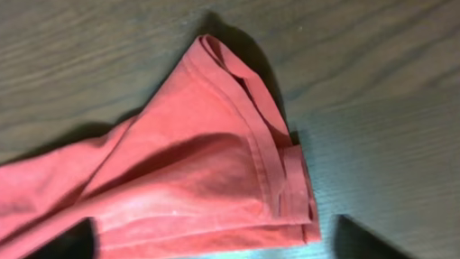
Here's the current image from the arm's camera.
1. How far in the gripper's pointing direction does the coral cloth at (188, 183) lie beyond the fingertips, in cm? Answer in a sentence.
The axial distance from the jaws to the coral cloth at (188, 183) is 10.9 centimetres.
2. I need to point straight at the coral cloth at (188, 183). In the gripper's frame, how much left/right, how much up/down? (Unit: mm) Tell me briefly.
Move the gripper 18 millimetres left and 53 millimetres down.
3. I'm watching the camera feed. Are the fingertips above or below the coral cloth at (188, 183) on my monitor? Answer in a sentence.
The fingertips appear below the coral cloth at (188, 183) in the picture.
